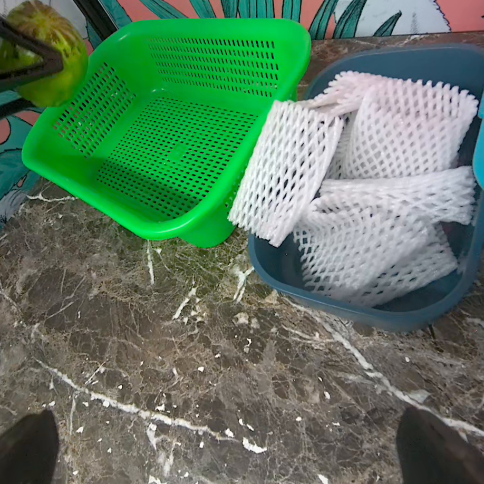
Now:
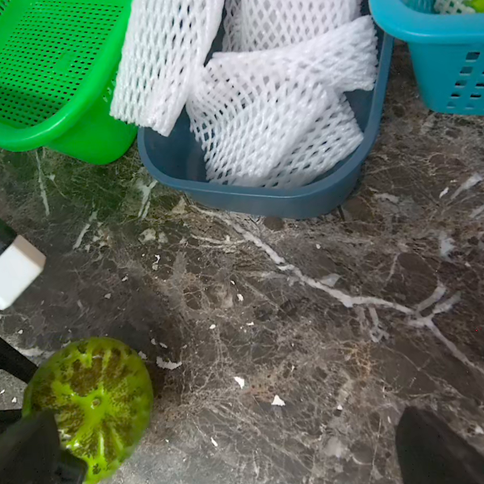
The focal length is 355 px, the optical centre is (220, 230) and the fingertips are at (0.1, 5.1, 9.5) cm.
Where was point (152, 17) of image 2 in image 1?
[276, 151]
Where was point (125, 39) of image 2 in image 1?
[249, 163]
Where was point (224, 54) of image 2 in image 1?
[333, 181]
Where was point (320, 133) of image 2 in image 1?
[416, 257]
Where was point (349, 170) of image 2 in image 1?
[443, 299]
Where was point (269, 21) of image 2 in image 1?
[373, 157]
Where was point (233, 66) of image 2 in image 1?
[343, 198]
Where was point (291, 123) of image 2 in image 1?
[392, 250]
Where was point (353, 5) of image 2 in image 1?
[454, 154]
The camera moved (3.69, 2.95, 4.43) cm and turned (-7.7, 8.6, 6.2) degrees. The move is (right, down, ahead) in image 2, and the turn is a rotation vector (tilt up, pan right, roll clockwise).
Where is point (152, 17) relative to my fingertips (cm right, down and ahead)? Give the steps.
In image 1: (276, 151)
Lens distortion: small, but non-square pixels can throw off triangulation
Depth by eye ≈ 22.7 cm
Right of the camera ≈ -4.4 cm
Down from the camera ≈ -12.7 cm
Offset = (right, down, depth) - fingertips = (-4.4, -12.7, 22.7) - (0.1, 5.1, 9.5) = (-4.5, -17.8, 13.2) cm
Is that point where the fingertips would close? no
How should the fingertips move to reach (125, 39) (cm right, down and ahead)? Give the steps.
In image 1: (249, 163)
Lens distortion: small, but non-square pixels can throw off triangulation
Depth by eye ≈ 24.1 cm
Right of the camera ≈ -6.5 cm
Down from the camera ≈ -12.1 cm
Offset = (right, down, depth) - fingertips = (-6.5, -12.1, 24.1) - (0.1, 5.1, 9.5) = (-6.6, -17.2, 14.6) cm
Is that point where the fingertips would close? no
